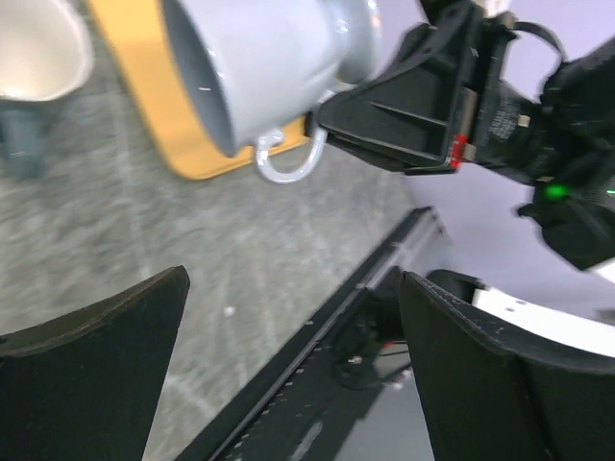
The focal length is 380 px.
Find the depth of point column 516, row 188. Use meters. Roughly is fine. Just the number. 0.63
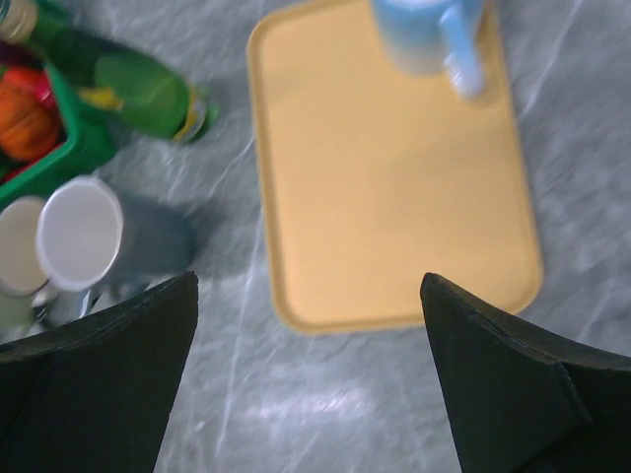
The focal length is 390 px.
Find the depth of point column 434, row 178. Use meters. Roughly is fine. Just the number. 0.33
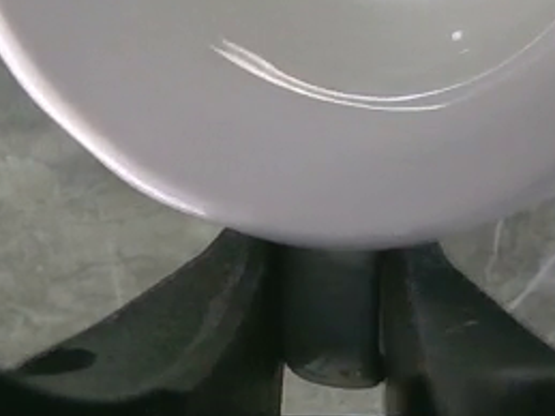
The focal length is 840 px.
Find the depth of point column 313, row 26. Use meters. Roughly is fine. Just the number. 0.12
